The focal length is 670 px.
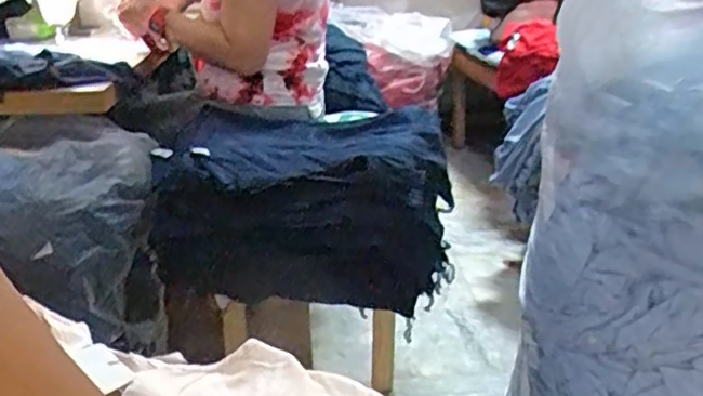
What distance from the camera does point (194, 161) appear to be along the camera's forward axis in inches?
45.42

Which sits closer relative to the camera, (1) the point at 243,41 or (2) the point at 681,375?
(2) the point at 681,375

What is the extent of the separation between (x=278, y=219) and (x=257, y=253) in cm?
8.0

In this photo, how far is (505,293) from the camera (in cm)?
211.9

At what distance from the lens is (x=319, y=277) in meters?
1.170

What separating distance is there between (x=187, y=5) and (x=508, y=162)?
1.123m

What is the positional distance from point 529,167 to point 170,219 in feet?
4.152

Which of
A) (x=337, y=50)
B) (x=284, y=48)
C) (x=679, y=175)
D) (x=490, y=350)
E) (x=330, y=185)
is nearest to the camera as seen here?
(x=679, y=175)

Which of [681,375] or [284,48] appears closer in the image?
[681,375]

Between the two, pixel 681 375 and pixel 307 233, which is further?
pixel 307 233

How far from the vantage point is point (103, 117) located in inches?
50.00

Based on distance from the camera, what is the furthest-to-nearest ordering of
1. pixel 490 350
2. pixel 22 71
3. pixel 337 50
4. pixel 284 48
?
pixel 337 50, pixel 490 350, pixel 284 48, pixel 22 71

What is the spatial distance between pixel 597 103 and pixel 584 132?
51 millimetres

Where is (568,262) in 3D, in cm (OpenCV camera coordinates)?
(29.5, 8.8, 91.6)

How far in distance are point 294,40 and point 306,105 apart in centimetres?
15.1

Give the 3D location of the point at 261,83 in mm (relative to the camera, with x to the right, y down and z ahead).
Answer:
(-198, -250, 1478)

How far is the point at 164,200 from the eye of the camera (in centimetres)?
116.7

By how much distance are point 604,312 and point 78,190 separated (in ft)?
2.740

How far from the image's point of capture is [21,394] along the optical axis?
258mm

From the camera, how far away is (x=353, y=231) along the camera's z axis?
113.3 centimetres

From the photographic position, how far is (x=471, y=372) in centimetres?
171.3

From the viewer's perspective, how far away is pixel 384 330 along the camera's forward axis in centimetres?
134.5

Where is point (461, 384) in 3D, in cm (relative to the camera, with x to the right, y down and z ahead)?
(27.0, 45.9, 165.9)
